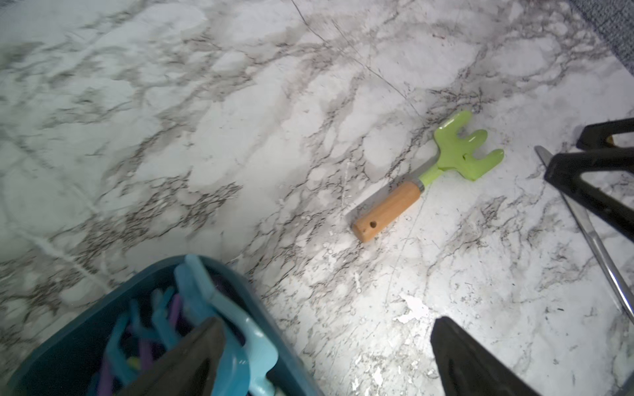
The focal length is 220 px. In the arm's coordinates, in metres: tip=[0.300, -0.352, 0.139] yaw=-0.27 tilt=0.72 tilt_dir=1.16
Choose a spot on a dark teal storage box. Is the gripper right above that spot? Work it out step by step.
Dark teal storage box: at (64, 377)
Where the gripper would land: (309, 289)
Gap right in the image ≈ -0.173 m
Gap up in the image ≈ -0.048 m
Image right, in the arm's axes = (cos(yaw), sin(yaw)) = (cos(-0.27), sin(-0.27)) = (0.964, -0.267)
Image up, in the arm's axes = (-sin(yaw), cos(yaw)) = (0.267, 0.964)
Move = gap right × image right + gap up × image up = -0.173 × (0.964, -0.267) + (-0.048) × (0.267, 0.964) = (-0.180, 0.000) m
Target = tip + move = (0.300, -0.352) + (-0.180, 0.000) = (0.120, -0.352) m
Length of the move = √((-0.180)² + 0.000²) = 0.180 m
Lined up (within 0.02 m)? 0.180 ≥ 0.02, so no
